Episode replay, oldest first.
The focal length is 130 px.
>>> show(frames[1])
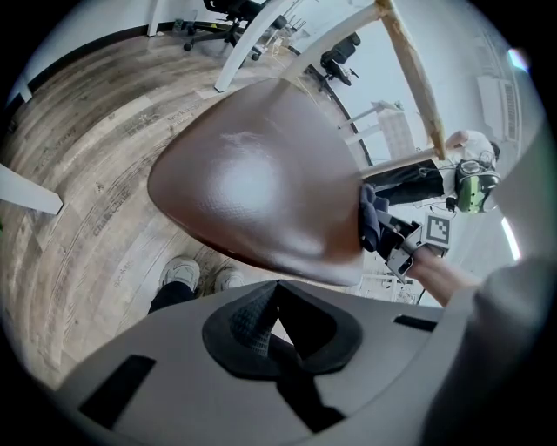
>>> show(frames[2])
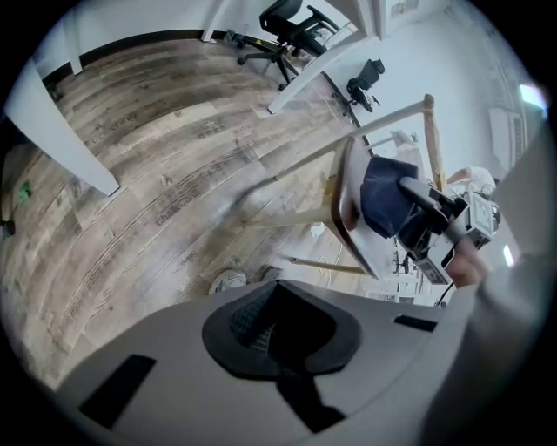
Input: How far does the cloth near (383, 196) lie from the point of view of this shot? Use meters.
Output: 0.20
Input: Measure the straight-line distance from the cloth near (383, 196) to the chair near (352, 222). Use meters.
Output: 0.08
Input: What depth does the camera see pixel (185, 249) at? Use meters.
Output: 0.39
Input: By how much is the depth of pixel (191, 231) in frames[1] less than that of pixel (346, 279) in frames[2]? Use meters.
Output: 0.95
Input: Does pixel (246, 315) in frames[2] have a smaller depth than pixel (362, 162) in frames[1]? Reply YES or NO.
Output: YES
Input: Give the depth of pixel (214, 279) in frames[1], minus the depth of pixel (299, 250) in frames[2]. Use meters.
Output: -0.27
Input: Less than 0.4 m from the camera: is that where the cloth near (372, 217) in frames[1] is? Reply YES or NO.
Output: YES
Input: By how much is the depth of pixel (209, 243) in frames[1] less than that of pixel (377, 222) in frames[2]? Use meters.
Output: 0.12
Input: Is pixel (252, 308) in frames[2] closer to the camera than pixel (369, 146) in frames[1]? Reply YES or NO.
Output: YES
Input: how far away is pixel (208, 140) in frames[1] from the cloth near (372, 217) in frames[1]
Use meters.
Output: 0.32
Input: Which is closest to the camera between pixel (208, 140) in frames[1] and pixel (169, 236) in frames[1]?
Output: pixel (208, 140) in frames[1]
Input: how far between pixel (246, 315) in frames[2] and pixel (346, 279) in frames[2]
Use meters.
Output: 1.24
